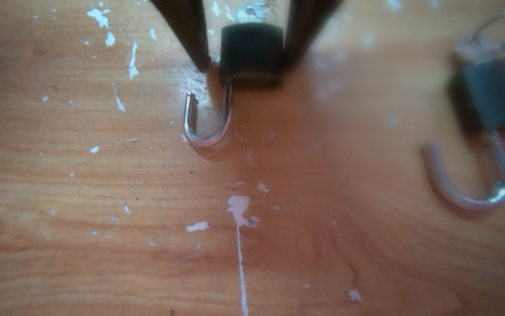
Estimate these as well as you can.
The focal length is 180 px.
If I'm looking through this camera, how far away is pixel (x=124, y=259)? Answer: Approximately 3.2 in.
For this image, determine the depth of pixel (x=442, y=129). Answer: Roughly 3.3 in.
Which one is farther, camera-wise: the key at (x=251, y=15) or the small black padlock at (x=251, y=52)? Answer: That's the key.
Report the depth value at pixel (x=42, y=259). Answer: About 3.3 in.
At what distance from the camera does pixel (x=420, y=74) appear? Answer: Around 3.6 in.
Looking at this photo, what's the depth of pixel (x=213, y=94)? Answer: Roughly 3.8 in.
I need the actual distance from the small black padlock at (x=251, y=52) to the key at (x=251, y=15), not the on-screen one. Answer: Looks like 1.5 in.
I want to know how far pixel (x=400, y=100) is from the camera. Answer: It's about 3.5 in away.
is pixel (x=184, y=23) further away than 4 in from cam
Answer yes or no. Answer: no
